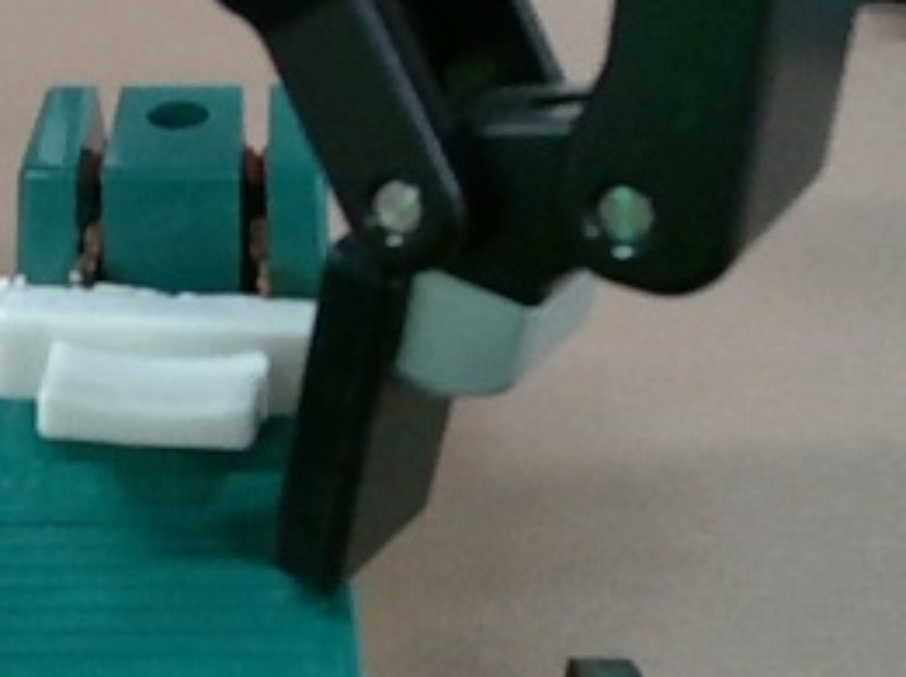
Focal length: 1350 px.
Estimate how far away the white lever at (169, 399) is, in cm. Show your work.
Real span ≈ 2.4 cm
Edge pixels: (36, 390), (265, 406)
Apparent span = sqrt((265 - 36)^2 + (406 - 390)^2) = 230 px
Depth = focal length * real span / apparent span = 1350 * 2.4 / 230 = 14.1 cm
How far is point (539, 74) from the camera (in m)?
0.13
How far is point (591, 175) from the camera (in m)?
0.11
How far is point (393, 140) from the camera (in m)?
0.11
